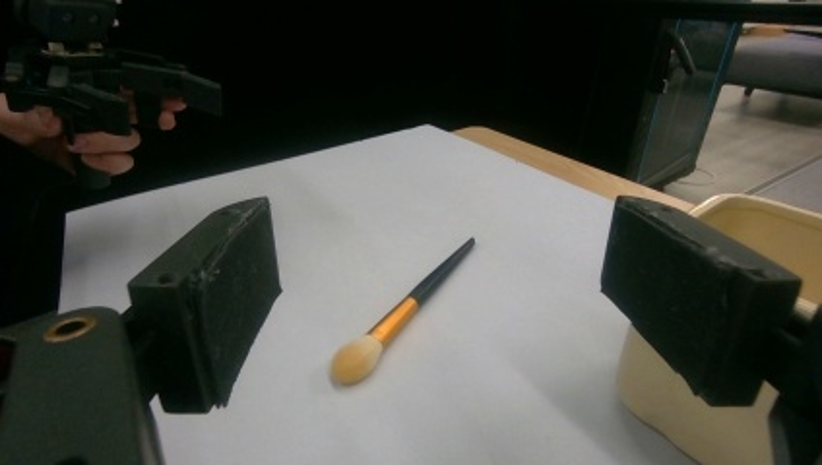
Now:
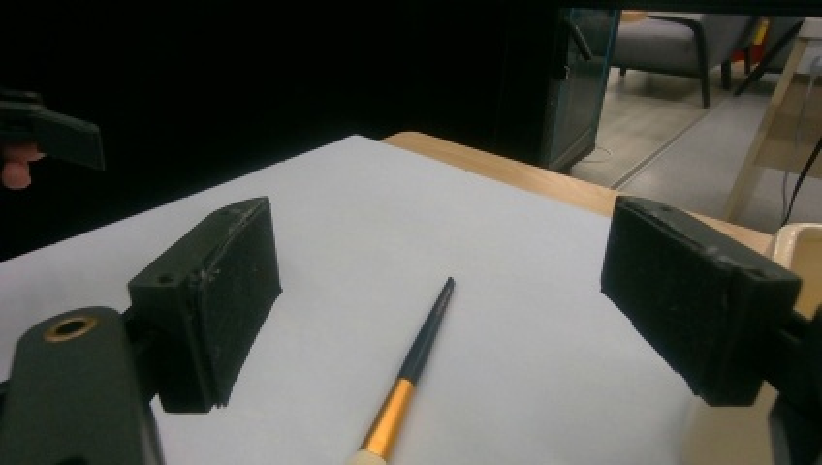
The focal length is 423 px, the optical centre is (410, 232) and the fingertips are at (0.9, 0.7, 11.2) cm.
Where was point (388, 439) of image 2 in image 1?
[389, 331]
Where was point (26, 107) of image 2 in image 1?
[178, 72]
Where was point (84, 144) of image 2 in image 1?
[210, 97]
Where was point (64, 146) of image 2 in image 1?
[199, 98]
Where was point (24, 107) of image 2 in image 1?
[177, 72]
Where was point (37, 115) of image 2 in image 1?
[185, 77]
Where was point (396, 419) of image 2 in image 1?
[399, 322]
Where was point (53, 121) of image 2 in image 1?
[194, 81]
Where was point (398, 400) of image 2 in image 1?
[403, 310]
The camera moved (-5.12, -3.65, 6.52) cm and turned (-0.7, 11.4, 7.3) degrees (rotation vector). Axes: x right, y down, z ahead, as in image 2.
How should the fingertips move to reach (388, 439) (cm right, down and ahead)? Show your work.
In image 1: (389, 331)
Lens distortion: small
With the camera's turn undone = (389, 331) rotated by (0.7, -11.4, -7.3) degrees = (316, 336)
Shift in y = 336 - 439 = -103 px
Pixels from centre = 336 - 232 = 104 px
Depth = (focal length * move down - pixels from centre * move ahead) / shift = (423 * (-3.65) - 104 * 6.52) / (-103) = (-1543.95 - 678.08) / (-103) = -2222.03 / (-103) = 21.6 cm
Right of the camera = (x - centre x) * depth / focal length = (388 - 410) * 21.6 / 423 = -1.1 cm
Down from the camera = (y - centre y) * depth / focal length = (439 - 232) * 21.6 / 423 = 10.6 cm
From the fingertips = (right, down, depth) - fingertips = (-1.1, 10.6, 21.6) - (0.9, 0.7, 11.2) = (-2.0, 9.9, 10.4) cm
Between the fingers? no
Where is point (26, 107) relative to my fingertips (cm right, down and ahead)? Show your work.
In image 1: (178, 72)
Lens distortion: small
With the camera's turn undone = (178, 72) rotated by (0.7, -11.4, -7.3) degrees = (29, 83)
Shift in y = 83 - 107 = -24 px
Pixels from centre = 83 - 232 = -149 px
Depth = (focal length * move down - pixels from centre * move ahead) / shift = (423 * (-3.65) - (-149) * 6.52) / (-24) = (-1543.95 - (-971.48)) / (-24) = -572.47 / (-24) = 23.9 cm
Right of the camera ~ -21.9 cm
Down from the camera ~ -7.2 cm
From the fingertips = (right, down, depth) - fingertips = (-21.9, -7.2, 23.9) - (0.9, 0.7, 11.2) = (-22.8, -7.9, 12.7) cm
Between the fingers? no
